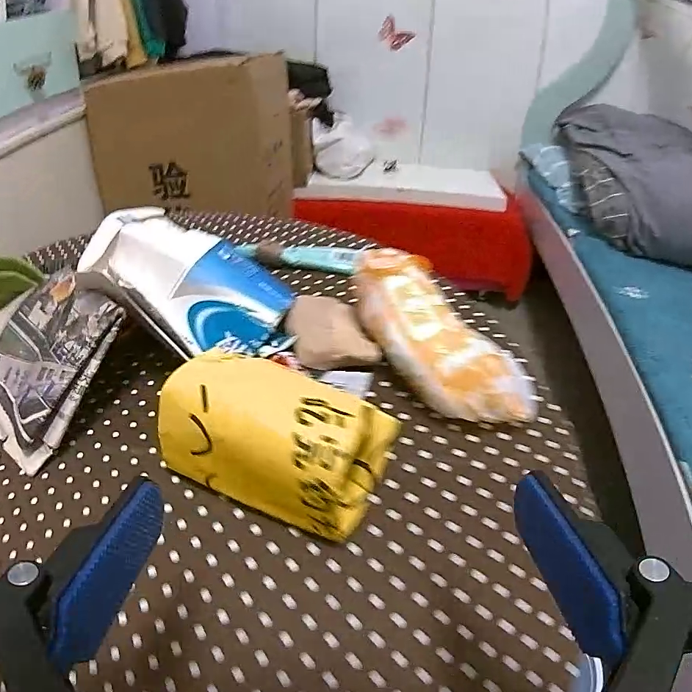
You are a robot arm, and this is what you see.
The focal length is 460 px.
Which is closer to where the photo was taken from, the cardboard box at (x=197, y=134) or the orange snack bag at (x=443, y=347)? Answer: orange snack bag
What would you say the width of the orange snack bag at (x=443, y=347) is? Measure in mm. Leave out the unit. Answer: 44
What distance is the yellow bag at (x=274, y=449) from the camera at? Measure in mm. Leave out the unit. Answer: 163
Where along the depth axis is the green peel at (x=2, y=277), counting from the camera? Measure in mm. Leave out the unit. Answer: 241
Determine whether the grey folded quilt at (x=682, y=192) or the brown dotted cloth at (x=263, y=670) is closer to the camera. Answer: brown dotted cloth
Say how far the green peel at (x=2, y=277) is from the orange snack bag at (x=443, y=347). Measure in mm. Leave out the unit. Answer: 283
